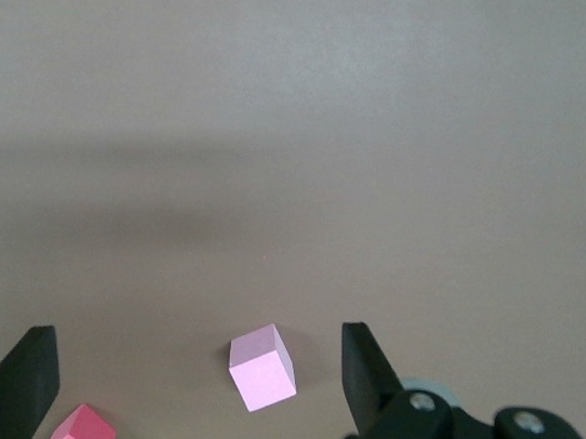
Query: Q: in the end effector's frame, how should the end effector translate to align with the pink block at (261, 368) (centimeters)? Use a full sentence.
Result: Lining the jaws up with the pink block at (261, 368) requires a translation of 4.7 cm right and 22.9 cm down.
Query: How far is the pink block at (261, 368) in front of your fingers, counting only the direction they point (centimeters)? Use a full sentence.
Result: The forward offset of the pink block at (261, 368) from the gripper's fingertips along the gripper's axis is 35.9 cm.
